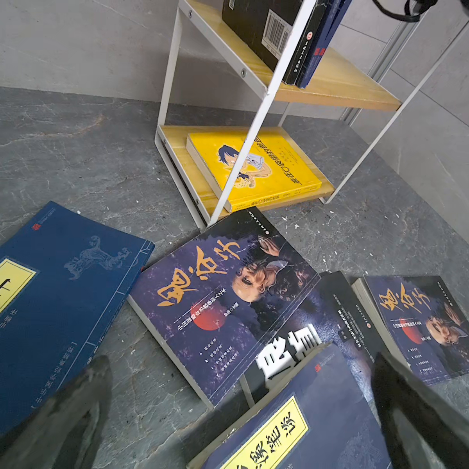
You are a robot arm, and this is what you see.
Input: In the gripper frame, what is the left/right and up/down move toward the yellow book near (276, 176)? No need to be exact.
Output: Right: 0.06 m, down: 0.04 m.
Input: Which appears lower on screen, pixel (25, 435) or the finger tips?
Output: Pixel (25, 435).
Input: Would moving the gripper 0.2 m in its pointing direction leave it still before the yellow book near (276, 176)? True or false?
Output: True.
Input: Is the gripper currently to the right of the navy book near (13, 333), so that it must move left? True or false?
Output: True.
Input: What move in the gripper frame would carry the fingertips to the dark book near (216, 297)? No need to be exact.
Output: Left: 0.03 m, down: 0.11 m, forward: 0.17 m.
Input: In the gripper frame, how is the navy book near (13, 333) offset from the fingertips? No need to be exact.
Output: Left: 0.20 m, down: 0.09 m, forward: 0.10 m.
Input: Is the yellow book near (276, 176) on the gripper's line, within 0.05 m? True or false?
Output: False.
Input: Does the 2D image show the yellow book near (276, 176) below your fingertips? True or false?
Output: False.
